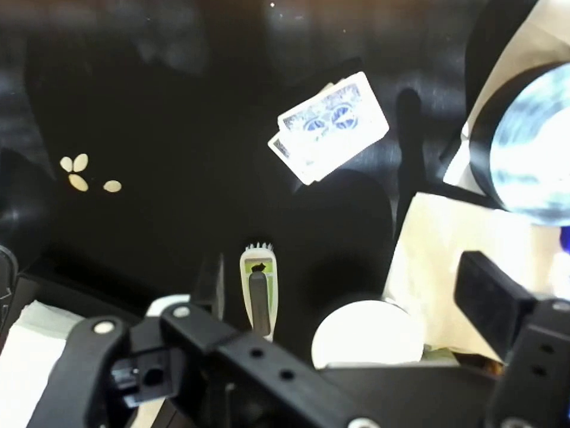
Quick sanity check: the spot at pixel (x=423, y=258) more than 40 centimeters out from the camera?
Yes
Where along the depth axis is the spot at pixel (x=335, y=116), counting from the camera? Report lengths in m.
Its depth is about 0.438 meters.
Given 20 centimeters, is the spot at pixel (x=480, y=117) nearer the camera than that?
No
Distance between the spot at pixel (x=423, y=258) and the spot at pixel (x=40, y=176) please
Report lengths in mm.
I'd say 422 millimeters.
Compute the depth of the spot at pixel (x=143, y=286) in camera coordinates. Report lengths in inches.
The spot at pixel (x=143, y=286) sits about 19.4 inches away.
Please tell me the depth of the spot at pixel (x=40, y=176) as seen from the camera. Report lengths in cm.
Depth: 44.9 centimeters.
